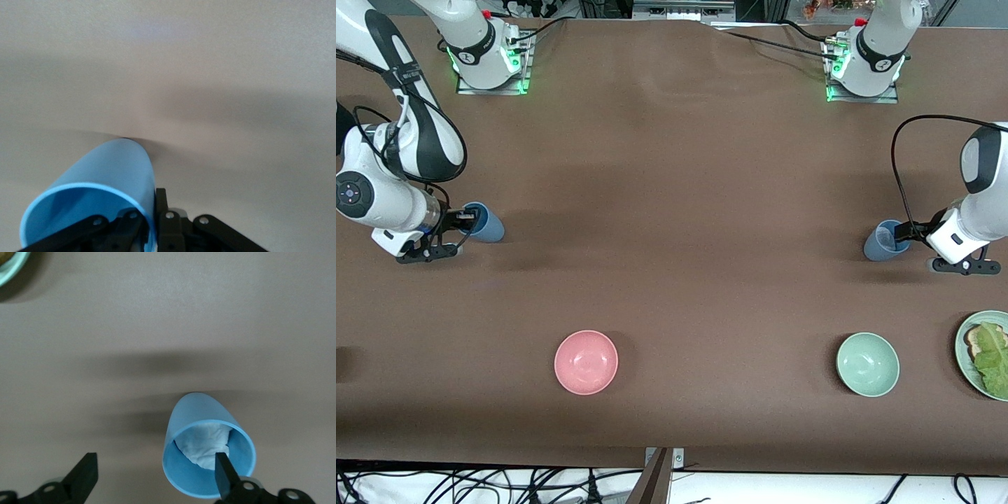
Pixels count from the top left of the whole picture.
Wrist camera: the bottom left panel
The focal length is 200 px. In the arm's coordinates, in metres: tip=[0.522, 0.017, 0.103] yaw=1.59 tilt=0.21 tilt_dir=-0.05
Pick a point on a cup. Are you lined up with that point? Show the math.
Cup: at (202, 415)
Spot straight below the gripper: (162, 402)
Offset right in the picture: about 0.039 m
Offset up in the picture: about 0.024 m (measured parallel to the ground, though from here the point appears below the landing spot)
Picture right, in the arm's axes = (cos(yaw), sin(yaw)) = (cos(1.59), sin(1.59)) = (-0.019, 1.000)
Picture up, in the arm's axes = (-sin(yaw), cos(yaw)) = (-1.000, -0.019)
Move = offset right * picture right + offset up * picture up = 0.039 * (-0.019, 1.000) + 0.024 * (-1.000, -0.019) = (-0.025, 0.039) m
Target = tip + move = (0.522, 0.017) + (-0.025, 0.039) = (0.497, 0.056) m
Length of the move = sqrt((-0.025)^2 + 0.039^2) = 0.046 m
Lined up (within 0.02 m)? 0.046 >= 0.02, so no
